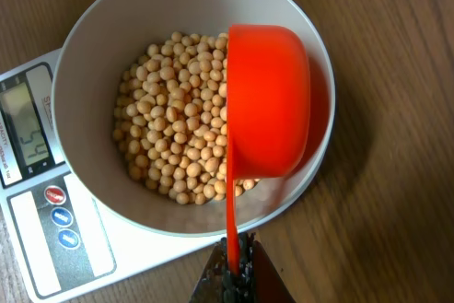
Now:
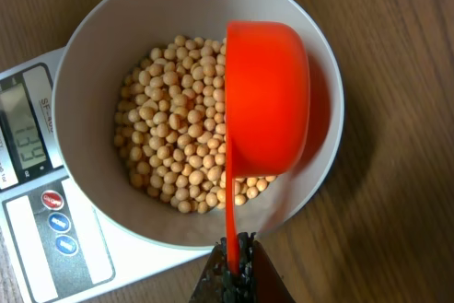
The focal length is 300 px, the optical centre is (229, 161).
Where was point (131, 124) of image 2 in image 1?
[129, 119]
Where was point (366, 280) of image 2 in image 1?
[365, 272]
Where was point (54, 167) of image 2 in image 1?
[57, 163]
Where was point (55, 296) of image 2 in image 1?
[58, 288]
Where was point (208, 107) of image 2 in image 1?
[205, 100]
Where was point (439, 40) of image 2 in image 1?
[435, 33]
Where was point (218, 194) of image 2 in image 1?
[216, 186]
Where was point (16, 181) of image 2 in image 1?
[20, 177]
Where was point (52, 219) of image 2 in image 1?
[54, 214]
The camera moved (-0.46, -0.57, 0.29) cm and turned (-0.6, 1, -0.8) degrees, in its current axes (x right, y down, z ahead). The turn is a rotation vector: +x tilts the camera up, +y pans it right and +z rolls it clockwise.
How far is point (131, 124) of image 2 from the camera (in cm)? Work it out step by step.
Same point in image 1: (129, 119)
Lens distortion: small
Without the rotation = (129, 119) rotated by (0.6, -1, 0.8) degrees = (124, 114)
Parallax in y = 114 - 124 = -10 px
Pixels from centre = 114 - 161 = -47 px
Depth = (focal length * move down - pixels from centre * move ahead) / parallax = (300 * (-0.57) - (-47) * 0.29) / (-10) = (-171 - (-13.63)) / (-10) = -157.37 / (-10) = 15.7 cm
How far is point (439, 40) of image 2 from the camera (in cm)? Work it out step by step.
Same point in image 1: (435, 33)
Lens distortion: small
Without the rotation = (435, 33) rotated by (0.6, -1, 0.8) degrees = (430, 34)
Parallax in x = 430 - 439 = -9 px, too small to triangulate
Estimated depth ≈ 21.8 cm
